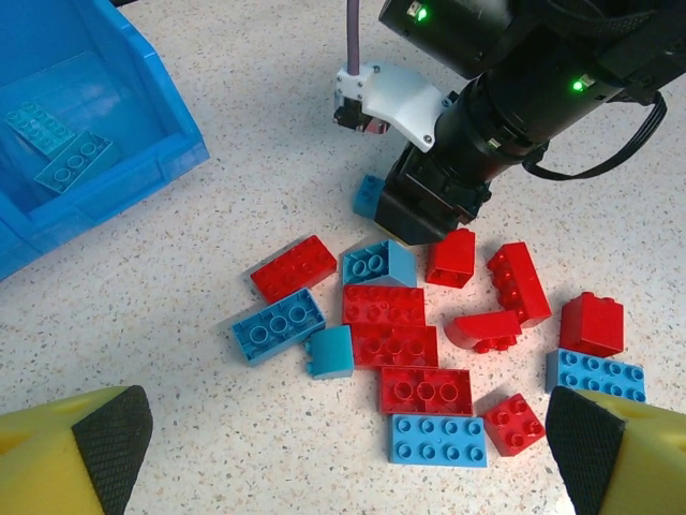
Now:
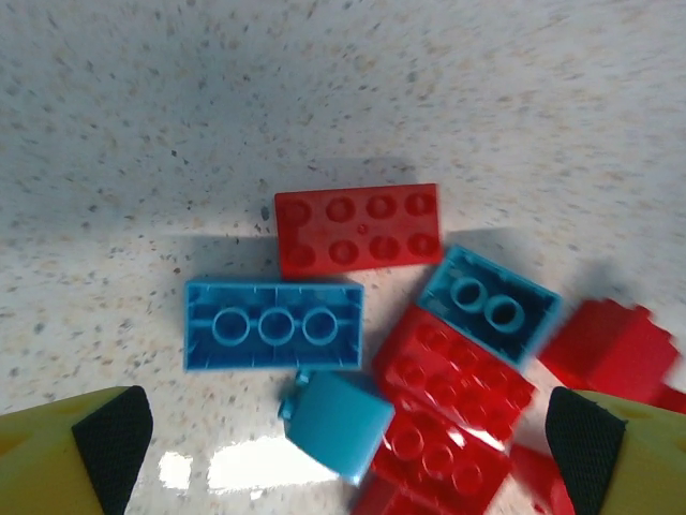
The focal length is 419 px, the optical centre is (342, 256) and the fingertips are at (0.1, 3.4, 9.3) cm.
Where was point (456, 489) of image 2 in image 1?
[412, 354]
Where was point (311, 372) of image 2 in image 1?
[308, 338]
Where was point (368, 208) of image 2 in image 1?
[289, 258]
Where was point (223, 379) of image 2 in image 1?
[273, 375]
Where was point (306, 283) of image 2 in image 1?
[280, 300]
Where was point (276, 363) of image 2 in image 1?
[286, 338]
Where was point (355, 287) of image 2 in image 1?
[302, 289]
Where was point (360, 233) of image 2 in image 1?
[291, 269]
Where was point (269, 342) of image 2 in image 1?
[279, 332]
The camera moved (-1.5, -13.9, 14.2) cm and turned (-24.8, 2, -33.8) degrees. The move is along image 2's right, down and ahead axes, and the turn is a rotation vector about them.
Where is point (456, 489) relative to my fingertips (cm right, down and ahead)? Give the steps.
In image 1: (412, 354)
Lens distortion: small
Without the rotation = (412, 354) rotated by (24.8, -2, 33.8) degrees = (384, 198)
Disparity in y = 198 - 489 = -291 px
Pixels from centre = 198 - 256 = -58 px
Depth = (focal length · move down - pixels from centre · move ahead) / disparity = (419 · (-13.9) - (-58) · 14.2) / (-291) = (-5824.1 - (-823.6)) / (-291) = -5000.5 / (-291) = 17.2 cm
Right of the camera = (x - centre x) · depth / focal length = (456 - 342) · 17.2 / 419 = 4.7 cm
Down from the camera = (y - centre y) · depth / focal length = (489 - 256) · 17.2 / 419 = 9.6 cm
Offset = (right, down, depth) - fingertips = (4.7, 9.6, 17.2) - (0.1, 3.4, 9.3) = (4.6, 6.2, 7.9) cm
Would closing now pinch that exact spot? no
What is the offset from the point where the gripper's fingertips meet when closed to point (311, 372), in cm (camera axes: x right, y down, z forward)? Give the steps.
In image 1: (308, 338)
Lens distortion: small
Without the rotation = (308, 338) rotated by (24.8, -2, 33.8) degrees = (306, 126)
Disparity in y = 126 - 372 = -246 px
Pixels from centre = 126 - 256 = -130 px
Depth = (focal length · move down - pixels from centre · move ahead) / disparity = (419 · (-13.9) - (-130) · 14.2) / (-246) = (-5824.1 - (-1846)) / (-246) = -3978.1 / (-246) = 16.2 cm
Right of the camera = (x - centre x) · depth / focal length = (311 - 342) · 16.2 / 419 = -1.2 cm
Down from the camera = (y - centre y) · depth / focal length = (372 - 256) · 16.2 / 419 = 4.5 cm
Offset = (right, down, depth) - fingertips = (-1.2, 4.5, 16.2) - (0.1, 3.4, 9.3) = (-1.3, 1.1, 6.9) cm
Would closing now pinch that exact spot? no
